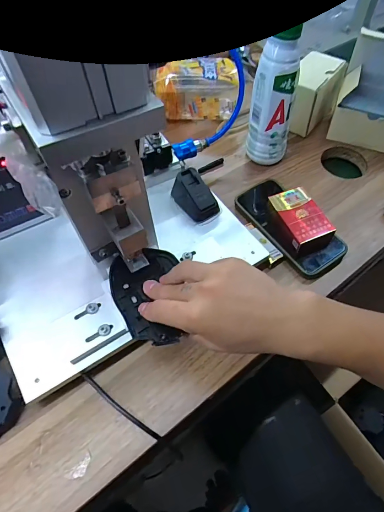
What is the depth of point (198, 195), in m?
0.421
